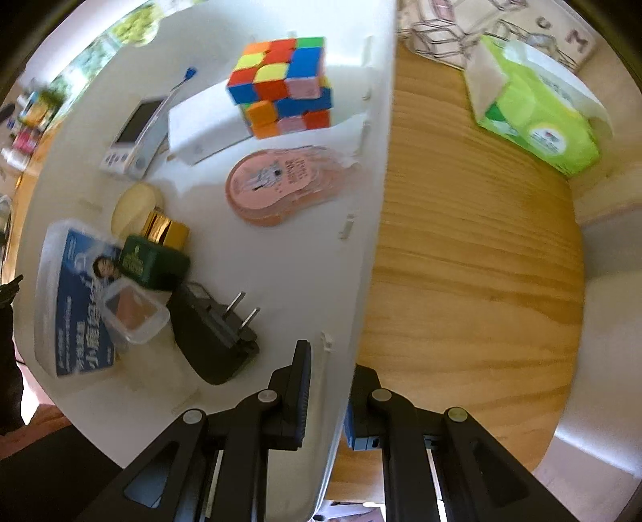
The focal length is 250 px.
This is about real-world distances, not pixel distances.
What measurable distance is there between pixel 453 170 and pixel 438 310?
12.9cm

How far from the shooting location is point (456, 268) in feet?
0.597

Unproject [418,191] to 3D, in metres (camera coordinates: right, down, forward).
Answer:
(0.079, -0.074, 0.189)

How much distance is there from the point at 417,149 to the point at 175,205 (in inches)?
8.70

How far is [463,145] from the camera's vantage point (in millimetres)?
193

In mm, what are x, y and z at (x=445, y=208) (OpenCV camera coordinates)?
(104, -60, 187)

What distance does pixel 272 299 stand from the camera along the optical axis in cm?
16.3

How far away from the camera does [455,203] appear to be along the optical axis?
188mm

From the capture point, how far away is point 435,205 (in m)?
0.188

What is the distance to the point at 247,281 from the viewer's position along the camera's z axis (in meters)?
0.166

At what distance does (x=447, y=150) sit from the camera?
19.2cm

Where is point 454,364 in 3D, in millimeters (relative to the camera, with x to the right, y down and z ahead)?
(107, 71, 175)

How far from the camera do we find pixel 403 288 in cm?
18.5

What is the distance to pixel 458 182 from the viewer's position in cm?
18.9
